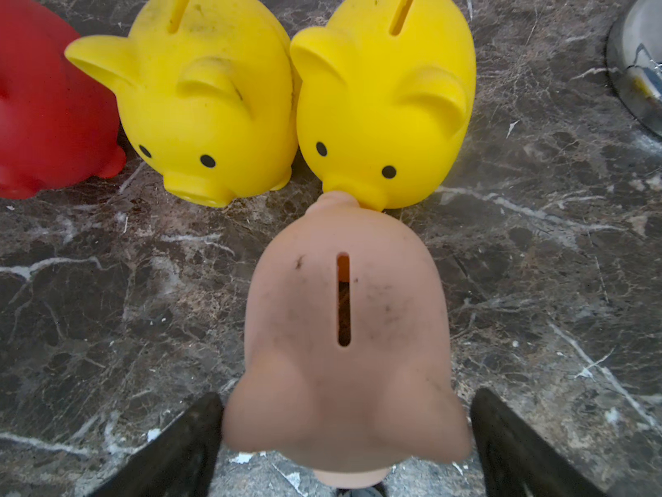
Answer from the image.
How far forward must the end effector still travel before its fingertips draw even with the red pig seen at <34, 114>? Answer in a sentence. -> Moving straight along its axis, the tool tip reaches the level of the red pig seen at <34, 114> after 0.112 m.
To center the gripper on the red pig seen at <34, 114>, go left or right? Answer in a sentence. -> To center on the red pig seen at <34, 114>, the arm must translate left.
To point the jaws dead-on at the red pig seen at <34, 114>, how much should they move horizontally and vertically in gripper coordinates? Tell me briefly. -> Go 0.185 m left and 0.080 m up.
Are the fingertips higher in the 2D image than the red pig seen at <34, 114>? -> No.
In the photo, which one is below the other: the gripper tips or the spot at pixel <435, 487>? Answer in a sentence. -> The spot at pixel <435, 487> appears below the gripper tips in the photo.
